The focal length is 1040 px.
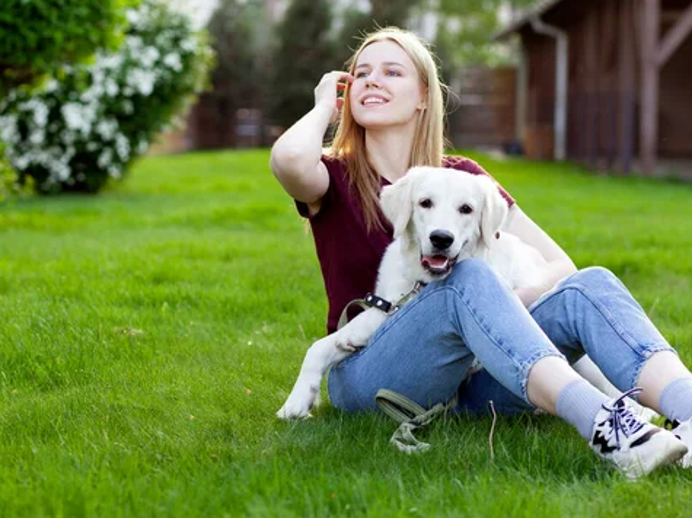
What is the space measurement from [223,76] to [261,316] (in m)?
24.7

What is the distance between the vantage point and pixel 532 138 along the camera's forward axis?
2433cm

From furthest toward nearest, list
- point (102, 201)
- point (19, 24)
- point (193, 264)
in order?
point (102, 201) > point (19, 24) > point (193, 264)

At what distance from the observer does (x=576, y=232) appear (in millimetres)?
8448

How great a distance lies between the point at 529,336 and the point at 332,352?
2.71 feet

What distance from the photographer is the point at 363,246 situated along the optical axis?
12.7ft

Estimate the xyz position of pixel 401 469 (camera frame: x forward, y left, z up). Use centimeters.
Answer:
(302, -16, -62)

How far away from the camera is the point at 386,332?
3.46m

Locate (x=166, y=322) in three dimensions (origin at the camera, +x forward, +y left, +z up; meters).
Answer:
(5.19, 0.90, -0.32)

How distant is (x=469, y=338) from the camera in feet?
10.4

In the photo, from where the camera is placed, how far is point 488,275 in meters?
3.22

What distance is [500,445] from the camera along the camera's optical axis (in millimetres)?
3220

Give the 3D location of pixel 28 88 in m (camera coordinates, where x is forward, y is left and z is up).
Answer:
(9.43, 2.89, 1.56)

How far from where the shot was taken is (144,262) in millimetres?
6712

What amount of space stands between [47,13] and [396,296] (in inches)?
232

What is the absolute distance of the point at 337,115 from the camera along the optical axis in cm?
416

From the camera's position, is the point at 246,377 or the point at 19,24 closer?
the point at 246,377

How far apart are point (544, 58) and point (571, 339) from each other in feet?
79.4

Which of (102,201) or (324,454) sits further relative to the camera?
(102,201)

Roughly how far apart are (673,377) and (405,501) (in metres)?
1.01

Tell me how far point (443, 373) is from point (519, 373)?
410 mm

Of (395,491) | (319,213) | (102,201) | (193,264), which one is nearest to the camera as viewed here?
(395,491)

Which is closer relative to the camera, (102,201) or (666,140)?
(102,201)
